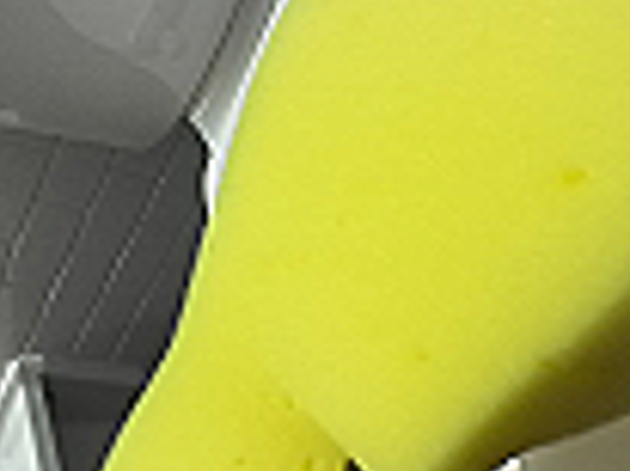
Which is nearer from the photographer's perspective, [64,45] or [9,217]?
[64,45]

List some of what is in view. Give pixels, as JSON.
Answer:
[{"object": "yellow foam", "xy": [510, 253]}]

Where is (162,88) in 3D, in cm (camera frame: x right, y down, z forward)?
(-15.6, -15.0, 54.2)

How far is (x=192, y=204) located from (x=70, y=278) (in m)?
0.231

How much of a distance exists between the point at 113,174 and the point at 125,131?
0.231 meters

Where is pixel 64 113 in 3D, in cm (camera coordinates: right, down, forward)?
(-25.2, -12.3, 53.0)

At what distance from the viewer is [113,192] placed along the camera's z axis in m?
0.803

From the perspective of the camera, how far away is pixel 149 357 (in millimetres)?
1065

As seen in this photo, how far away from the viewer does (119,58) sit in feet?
1.672

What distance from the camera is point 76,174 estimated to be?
75.7 cm

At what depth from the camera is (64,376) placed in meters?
0.949

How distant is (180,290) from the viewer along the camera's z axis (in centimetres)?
99.6

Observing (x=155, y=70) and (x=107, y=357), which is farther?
(x=107, y=357)

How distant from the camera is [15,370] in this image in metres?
0.906

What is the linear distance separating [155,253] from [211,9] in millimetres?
504

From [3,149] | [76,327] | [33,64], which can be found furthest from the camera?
[76,327]

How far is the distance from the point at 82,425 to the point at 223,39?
2.788ft

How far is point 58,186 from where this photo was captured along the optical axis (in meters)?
0.757
